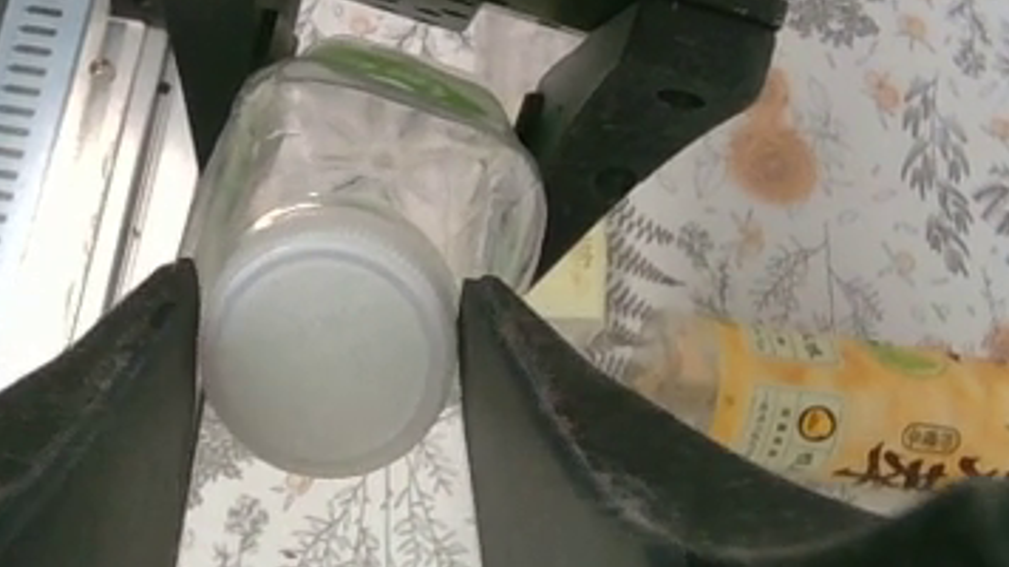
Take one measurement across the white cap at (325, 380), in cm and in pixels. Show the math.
Physical span ≈ 3.4 cm
Opposite edges: (322, 475), (333, 209)
Apparent span = √((333 − 322)² + (475 − 209)²) = 266 px
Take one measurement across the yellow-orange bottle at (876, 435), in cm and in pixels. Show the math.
Physical span ≈ 5.7 cm
Opposite edges: (869, 485), (889, 347)
Apparent span = √((889 − 869)² + (485 − 347)²) = 139 px
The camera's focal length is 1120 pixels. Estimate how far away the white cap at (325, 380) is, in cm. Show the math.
Distance from the camera = focal length × physical span / apparent span = 1120 × 3.4 / 266 = 14.3 cm
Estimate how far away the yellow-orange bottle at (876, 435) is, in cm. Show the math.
Distance from the camera = focal length × physical span / apparent span = 1120 × 5.7 / 139 = 45.9 cm
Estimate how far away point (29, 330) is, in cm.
49.6
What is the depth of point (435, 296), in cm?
13.8
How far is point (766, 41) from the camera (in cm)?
16.9
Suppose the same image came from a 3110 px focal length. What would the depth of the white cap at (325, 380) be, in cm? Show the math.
Distance from the camera = focal length × physical span / apparent span = 3110 × 3.4 / 266 = 39.8 cm
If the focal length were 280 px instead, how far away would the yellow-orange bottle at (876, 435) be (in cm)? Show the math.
Distance from the camera = focal length × physical span / apparent span = 280 × 5.7 / 139 = 11.5 cm
